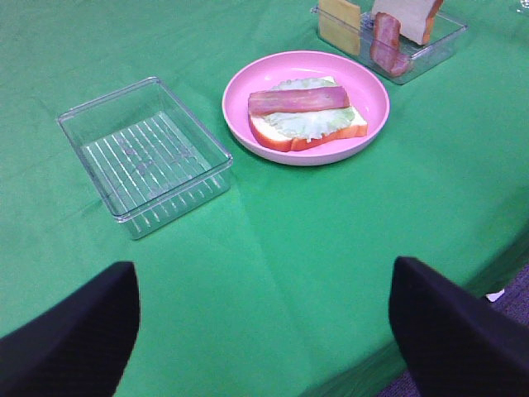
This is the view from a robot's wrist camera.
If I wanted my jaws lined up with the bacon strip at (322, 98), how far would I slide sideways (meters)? 0.081 right
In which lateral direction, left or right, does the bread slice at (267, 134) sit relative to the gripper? right
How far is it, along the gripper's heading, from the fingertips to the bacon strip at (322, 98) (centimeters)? 41.3
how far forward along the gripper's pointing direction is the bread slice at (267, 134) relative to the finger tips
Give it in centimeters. 37.4
